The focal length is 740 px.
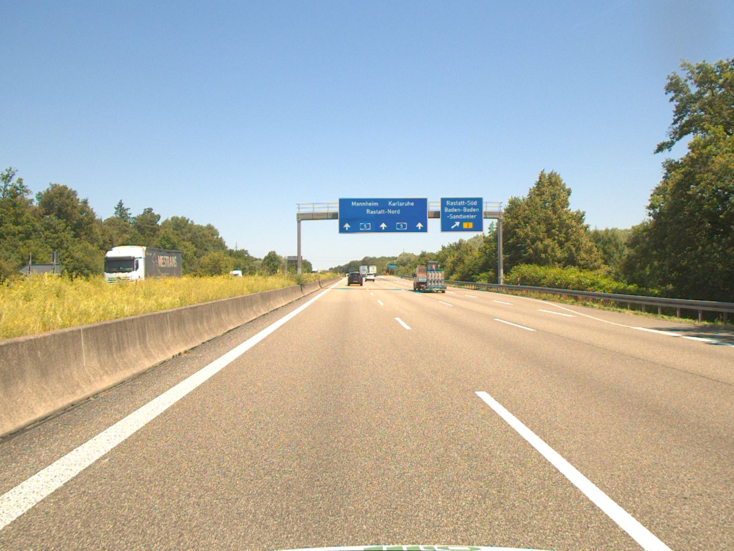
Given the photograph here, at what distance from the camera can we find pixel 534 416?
320 inches

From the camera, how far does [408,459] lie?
615cm

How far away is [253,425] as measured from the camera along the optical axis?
763 centimetres

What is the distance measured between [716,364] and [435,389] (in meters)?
6.28

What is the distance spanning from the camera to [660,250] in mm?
38123

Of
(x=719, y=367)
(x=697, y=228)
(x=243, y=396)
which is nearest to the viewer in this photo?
(x=243, y=396)

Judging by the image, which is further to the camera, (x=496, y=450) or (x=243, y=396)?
(x=243, y=396)

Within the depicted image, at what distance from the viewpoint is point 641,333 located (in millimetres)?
20713

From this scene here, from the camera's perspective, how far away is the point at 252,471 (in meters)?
5.83

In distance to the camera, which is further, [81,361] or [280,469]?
[81,361]

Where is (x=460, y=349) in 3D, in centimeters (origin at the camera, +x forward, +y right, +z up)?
(1581, 200, -151)

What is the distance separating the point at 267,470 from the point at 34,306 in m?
6.72

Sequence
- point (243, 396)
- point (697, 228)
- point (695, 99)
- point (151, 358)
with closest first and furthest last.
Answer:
point (243, 396) < point (151, 358) < point (697, 228) < point (695, 99)

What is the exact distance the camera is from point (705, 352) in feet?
51.5

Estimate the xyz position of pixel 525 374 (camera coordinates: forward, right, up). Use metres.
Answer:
(11.67, 2.50, -1.50)

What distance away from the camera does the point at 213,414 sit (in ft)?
27.0

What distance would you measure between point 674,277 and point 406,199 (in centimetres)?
3820

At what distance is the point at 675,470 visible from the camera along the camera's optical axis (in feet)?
19.5

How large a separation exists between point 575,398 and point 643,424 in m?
1.75

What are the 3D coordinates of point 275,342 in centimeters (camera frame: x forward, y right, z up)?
(1671, -204, -144)

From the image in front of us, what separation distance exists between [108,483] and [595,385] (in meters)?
7.25

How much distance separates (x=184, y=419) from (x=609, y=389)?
5.81 m

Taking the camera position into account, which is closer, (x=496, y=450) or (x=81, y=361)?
(x=496, y=450)
